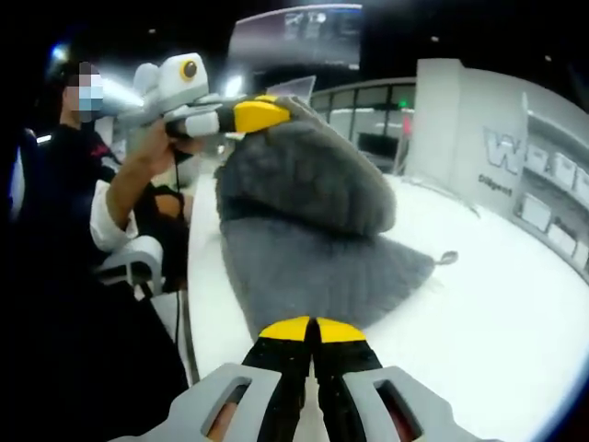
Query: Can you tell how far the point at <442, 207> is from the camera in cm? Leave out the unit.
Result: 51.5
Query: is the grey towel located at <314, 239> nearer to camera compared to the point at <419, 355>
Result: No.
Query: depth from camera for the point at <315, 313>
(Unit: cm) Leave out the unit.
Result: 12.0
